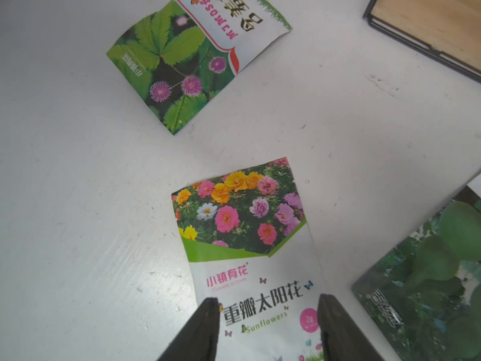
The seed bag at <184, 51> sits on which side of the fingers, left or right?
Left

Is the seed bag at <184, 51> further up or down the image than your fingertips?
Up

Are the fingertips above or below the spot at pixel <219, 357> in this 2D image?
Above

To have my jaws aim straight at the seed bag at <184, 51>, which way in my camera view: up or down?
Up

